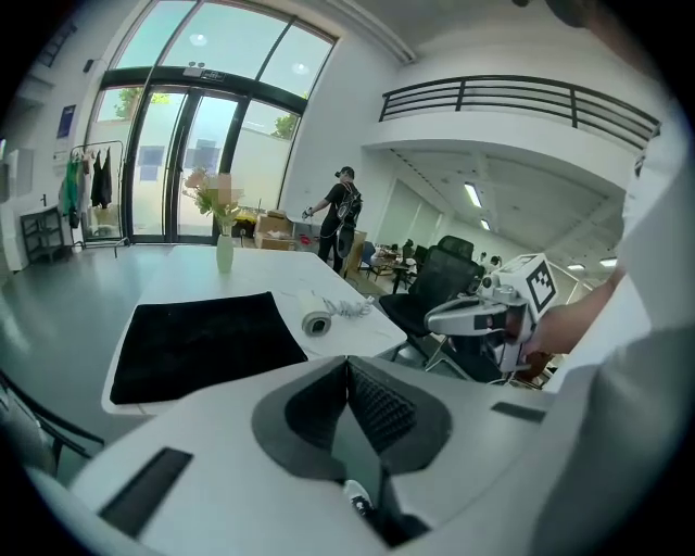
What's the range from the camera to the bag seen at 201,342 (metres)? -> Approximately 0.230 metres.
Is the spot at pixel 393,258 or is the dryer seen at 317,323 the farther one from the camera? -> The spot at pixel 393,258.
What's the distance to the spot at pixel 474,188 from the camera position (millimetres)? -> Approximately 2297 millimetres.
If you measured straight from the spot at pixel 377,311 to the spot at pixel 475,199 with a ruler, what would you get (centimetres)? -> Approximately 374.6 centimetres.
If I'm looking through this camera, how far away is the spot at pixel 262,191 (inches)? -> Approximately 96.1 inches.
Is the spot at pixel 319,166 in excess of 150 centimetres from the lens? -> Yes.
